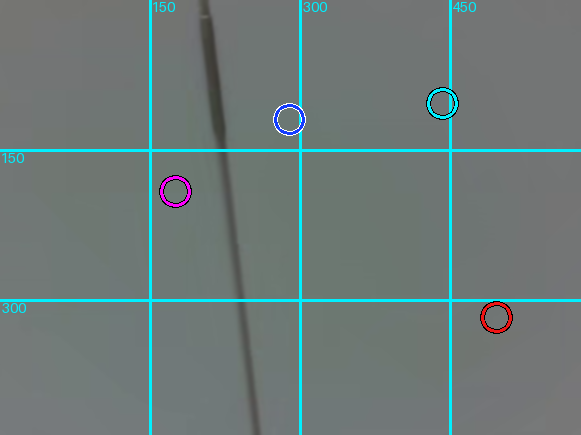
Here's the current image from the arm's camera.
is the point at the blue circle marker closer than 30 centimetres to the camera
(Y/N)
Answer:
N.
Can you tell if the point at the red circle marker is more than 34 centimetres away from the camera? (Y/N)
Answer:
Y.
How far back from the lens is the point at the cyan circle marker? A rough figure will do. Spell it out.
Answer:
Forty-two centimetres.
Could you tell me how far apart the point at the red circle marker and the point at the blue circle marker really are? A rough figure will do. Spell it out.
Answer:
Thirteen centimetres.
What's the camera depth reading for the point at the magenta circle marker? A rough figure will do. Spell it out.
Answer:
Forty-six centimetres.
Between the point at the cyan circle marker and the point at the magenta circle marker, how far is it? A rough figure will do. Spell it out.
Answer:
Thirteen centimetres.
